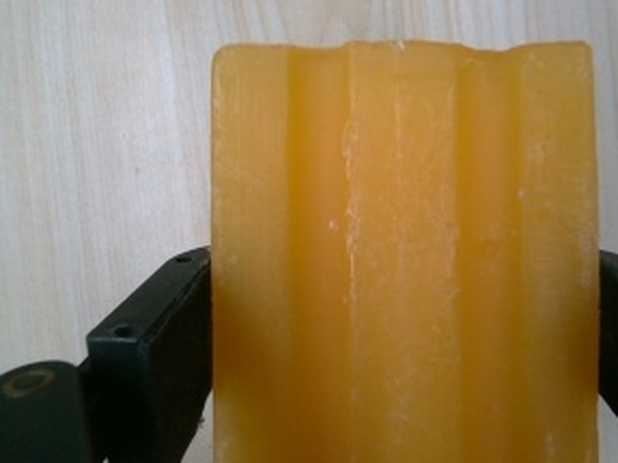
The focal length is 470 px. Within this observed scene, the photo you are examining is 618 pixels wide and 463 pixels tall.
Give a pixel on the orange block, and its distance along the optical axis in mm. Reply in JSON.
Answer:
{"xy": [403, 270], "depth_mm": 76}

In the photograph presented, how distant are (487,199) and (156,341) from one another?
0.06 meters

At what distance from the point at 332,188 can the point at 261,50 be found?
0.086ft

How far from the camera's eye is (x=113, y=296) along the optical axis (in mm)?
178

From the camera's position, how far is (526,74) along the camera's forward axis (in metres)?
0.07

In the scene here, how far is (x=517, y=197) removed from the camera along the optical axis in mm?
75

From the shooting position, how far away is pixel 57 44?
17.9 centimetres

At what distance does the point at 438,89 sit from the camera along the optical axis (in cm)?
7.5

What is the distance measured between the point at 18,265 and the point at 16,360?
35mm

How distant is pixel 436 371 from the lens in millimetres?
75

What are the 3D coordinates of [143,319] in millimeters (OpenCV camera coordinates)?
(-24, 13, 71)

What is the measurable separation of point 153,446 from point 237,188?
41 mm

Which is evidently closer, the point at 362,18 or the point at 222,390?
the point at 222,390

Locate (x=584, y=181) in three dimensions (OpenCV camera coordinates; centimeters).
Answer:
(4.6, -0.8, 7.4)

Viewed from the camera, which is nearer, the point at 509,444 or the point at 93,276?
the point at 509,444

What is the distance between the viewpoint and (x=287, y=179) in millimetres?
79

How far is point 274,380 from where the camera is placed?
3.11 inches
